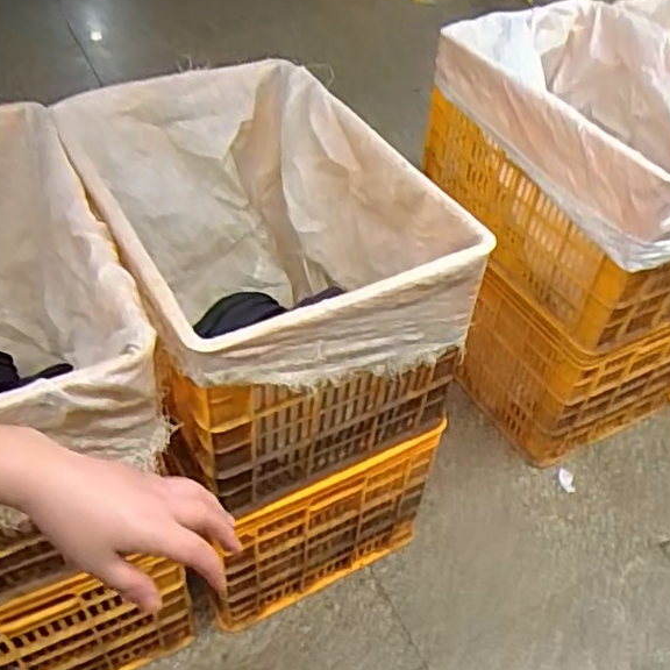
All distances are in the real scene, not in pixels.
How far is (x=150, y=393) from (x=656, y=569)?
4.106ft

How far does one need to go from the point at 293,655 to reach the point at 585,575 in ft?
2.168

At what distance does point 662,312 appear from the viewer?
147.8 centimetres

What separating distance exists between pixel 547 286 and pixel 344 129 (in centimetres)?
56.0

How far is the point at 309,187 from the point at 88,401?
2.328ft

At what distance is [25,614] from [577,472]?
1275 millimetres

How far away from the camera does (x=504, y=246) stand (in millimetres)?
1709

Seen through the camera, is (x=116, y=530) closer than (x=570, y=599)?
Yes

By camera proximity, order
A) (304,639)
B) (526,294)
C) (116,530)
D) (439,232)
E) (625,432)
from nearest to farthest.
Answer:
(116,530), (439,232), (304,639), (526,294), (625,432)

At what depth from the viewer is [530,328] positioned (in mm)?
1599

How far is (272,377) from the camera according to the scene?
0.914m

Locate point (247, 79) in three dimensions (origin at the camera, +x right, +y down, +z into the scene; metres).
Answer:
(-0.173, -0.503, 1.401)

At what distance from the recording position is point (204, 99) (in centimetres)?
138.7

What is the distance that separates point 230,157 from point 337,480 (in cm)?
69.2

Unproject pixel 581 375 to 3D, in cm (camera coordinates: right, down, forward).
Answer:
(52.4, 8.6, 150.7)

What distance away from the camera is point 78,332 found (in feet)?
3.380

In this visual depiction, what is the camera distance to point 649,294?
138.8 centimetres

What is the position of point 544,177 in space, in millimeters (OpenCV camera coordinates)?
(413, -310, 1401)

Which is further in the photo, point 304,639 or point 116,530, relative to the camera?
point 304,639

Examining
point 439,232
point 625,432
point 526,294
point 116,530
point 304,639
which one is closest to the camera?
point 116,530

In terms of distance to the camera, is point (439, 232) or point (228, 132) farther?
point (228, 132)

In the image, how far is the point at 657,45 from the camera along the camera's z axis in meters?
1.534

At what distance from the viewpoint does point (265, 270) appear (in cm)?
142.9
